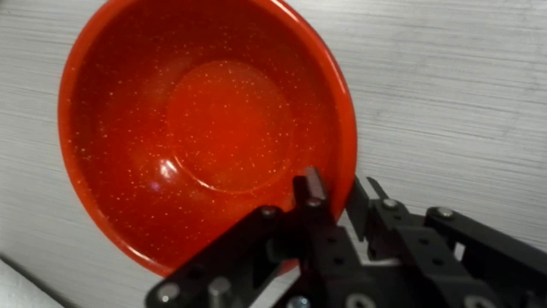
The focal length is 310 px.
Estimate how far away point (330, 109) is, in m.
0.156
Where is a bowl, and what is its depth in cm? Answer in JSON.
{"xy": [231, 124], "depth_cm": 20.4}
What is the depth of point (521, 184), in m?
0.183
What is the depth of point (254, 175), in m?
0.210
